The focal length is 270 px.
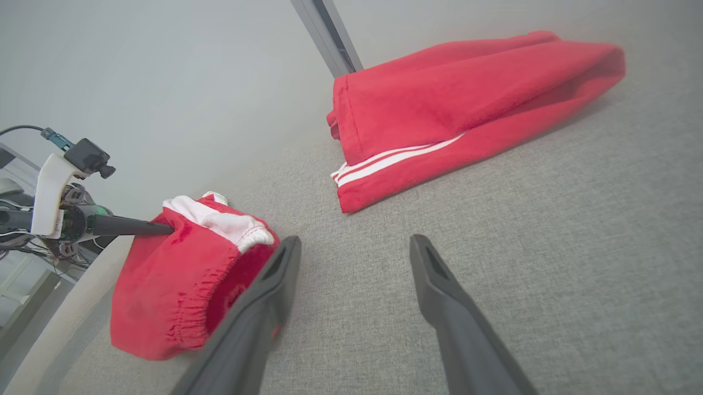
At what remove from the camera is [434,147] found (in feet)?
0.68

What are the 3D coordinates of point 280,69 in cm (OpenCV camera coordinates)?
(-15.2, -32.5, 57.8)

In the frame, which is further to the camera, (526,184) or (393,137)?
(393,137)

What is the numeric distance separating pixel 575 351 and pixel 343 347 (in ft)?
0.35

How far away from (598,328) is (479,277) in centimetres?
5.0

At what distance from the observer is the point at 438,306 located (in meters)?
0.08

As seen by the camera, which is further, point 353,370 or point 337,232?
point 337,232

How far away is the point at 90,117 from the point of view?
0.67m

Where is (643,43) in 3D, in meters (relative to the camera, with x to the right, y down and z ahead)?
(0.223, -0.135, 0.190)

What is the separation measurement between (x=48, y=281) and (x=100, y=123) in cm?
167.5

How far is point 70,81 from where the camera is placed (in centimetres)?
60.1

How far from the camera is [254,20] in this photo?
20.37 inches

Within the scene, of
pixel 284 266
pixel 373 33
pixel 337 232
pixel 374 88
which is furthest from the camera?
pixel 373 33

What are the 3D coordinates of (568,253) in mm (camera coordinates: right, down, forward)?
(104, 16, 126)

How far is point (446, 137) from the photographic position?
0.21m

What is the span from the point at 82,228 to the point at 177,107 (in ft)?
1.62

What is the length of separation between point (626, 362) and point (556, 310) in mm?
28

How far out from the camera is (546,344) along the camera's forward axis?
0.11 metres

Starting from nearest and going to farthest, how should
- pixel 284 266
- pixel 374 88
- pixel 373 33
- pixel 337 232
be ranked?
pixel 284 266 < pixel 337 232 < pixel 374 88 < pixel 373 33

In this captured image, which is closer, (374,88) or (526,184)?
(526,184)

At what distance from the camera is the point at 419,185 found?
0.659ft

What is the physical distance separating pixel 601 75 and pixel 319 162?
237mm

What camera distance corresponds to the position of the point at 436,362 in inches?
4.98
